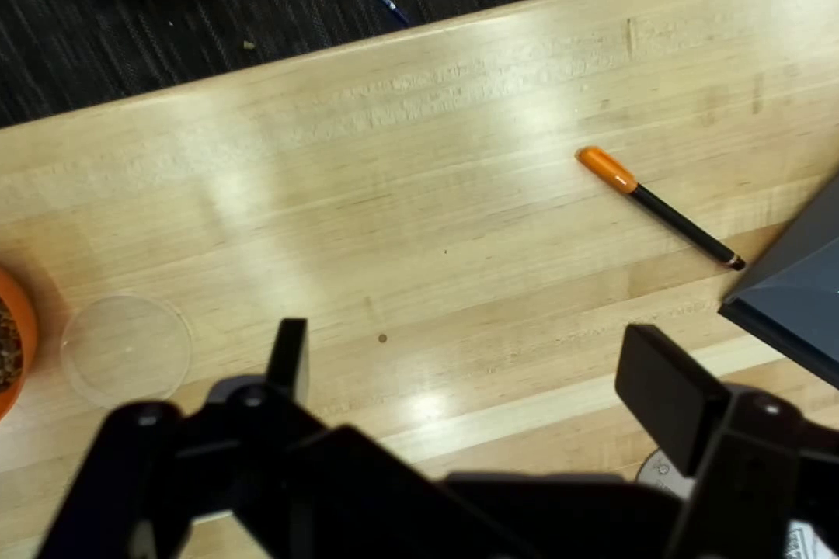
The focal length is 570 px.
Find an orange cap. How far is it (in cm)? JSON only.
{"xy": [609, 170], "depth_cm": 36.7}
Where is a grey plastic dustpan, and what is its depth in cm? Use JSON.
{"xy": [815, 289], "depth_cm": 40.6}
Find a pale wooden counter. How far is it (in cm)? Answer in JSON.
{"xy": [399, 218], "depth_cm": 36.8}
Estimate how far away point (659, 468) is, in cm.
43.7
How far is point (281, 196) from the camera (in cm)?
35.5
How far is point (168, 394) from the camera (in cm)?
37.5
